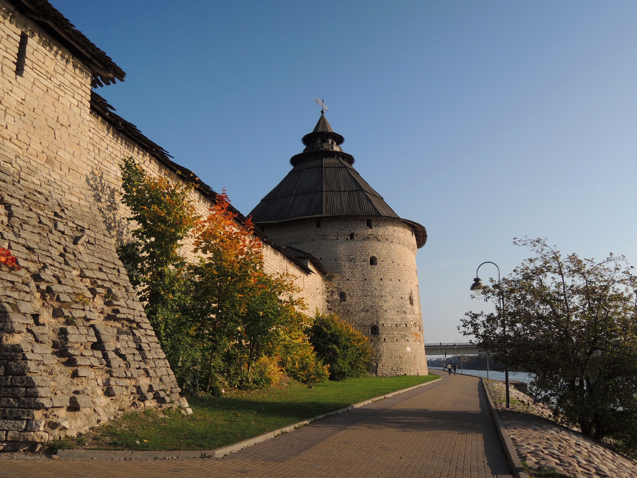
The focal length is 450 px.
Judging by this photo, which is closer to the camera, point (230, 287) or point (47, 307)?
point (47, 307)

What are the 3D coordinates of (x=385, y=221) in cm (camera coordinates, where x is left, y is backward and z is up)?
(-446, -3039, 118)

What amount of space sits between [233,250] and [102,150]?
3.99 meters

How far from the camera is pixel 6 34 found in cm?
755

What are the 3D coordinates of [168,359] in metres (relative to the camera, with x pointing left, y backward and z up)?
(3.37, -10.15, -2.71)

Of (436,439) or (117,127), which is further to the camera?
(117,127)

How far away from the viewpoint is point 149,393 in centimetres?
737

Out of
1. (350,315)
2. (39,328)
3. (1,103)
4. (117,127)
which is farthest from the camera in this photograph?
(350,315)

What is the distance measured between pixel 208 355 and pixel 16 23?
7.98 meters

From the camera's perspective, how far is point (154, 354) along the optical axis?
7.93 m

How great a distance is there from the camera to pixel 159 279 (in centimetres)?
1075

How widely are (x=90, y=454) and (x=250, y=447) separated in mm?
2249

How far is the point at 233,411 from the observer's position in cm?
931

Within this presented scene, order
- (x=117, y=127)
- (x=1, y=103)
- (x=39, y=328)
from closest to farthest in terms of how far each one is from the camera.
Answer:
1. (x=39, y=328)
2. (x=1, y=103)
3. (x=117, y=127)

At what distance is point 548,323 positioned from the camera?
11.4 m

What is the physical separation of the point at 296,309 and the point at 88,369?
1631 cm

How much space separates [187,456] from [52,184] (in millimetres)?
5320

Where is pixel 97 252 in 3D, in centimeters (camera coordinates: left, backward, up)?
(405, -828, -24)

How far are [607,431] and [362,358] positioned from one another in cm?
1543

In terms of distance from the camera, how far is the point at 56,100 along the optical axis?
851 cm

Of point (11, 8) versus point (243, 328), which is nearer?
point (11, 8)

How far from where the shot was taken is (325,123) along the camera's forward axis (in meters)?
39.8

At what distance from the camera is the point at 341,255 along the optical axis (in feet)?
96.7
